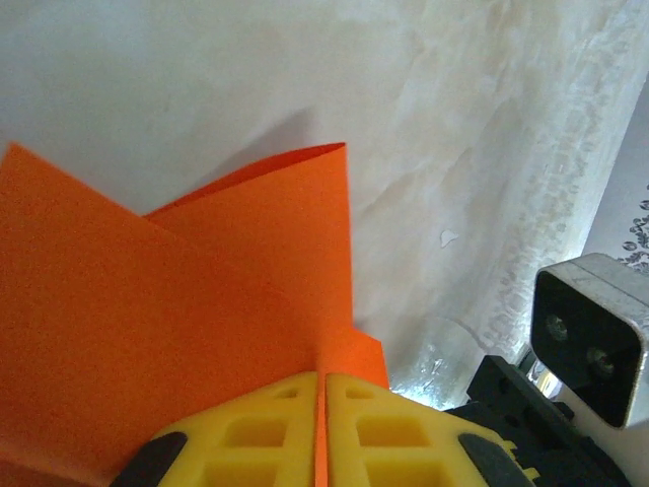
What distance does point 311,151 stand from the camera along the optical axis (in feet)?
0.24

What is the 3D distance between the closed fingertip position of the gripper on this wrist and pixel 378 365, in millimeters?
26

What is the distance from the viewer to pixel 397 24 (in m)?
0.08

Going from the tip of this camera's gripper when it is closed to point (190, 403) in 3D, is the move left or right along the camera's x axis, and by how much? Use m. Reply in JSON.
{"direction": "left", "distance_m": 0.022}

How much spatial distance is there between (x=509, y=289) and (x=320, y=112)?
8.55 inches

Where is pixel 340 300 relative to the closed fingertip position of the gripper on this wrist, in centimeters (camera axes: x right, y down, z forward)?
(0.4, -2.2, -0.4)

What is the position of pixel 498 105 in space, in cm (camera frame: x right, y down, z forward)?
(6.1, -4.8, 13.4)

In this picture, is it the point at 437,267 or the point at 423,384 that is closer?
the point at 437,267

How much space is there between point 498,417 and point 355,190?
0.402ft

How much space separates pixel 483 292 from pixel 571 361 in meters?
0.06

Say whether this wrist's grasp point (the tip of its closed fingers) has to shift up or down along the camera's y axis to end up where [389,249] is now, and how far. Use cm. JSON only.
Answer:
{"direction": "up", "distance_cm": 3.4}

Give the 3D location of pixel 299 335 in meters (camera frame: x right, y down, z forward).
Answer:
(-0.004, 0.018, 0.082)

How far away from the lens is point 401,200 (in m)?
0.10

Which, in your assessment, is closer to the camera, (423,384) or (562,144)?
(423,384)

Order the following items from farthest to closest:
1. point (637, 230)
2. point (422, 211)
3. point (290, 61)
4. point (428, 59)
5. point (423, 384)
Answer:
point (637, 230) → point (423, 384) → point (422, 211) → point (428, 59) → point (290, 61)

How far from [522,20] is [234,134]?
116 mm

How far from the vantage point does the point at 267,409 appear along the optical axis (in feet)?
0.24

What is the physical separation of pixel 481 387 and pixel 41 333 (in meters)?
0.18

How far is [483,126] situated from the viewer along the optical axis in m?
0.13

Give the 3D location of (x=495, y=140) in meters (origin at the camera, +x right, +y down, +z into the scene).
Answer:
(0.064, -0.038, 0.143)

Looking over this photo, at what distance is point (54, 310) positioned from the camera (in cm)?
4.7

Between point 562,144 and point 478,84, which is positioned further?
point 562,144

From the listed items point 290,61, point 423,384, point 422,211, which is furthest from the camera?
point 423,384

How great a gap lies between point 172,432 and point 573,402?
6.39 inches

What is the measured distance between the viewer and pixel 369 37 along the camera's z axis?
75 mm

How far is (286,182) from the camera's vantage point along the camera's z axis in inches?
2.68

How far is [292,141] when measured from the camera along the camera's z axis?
6.9cm
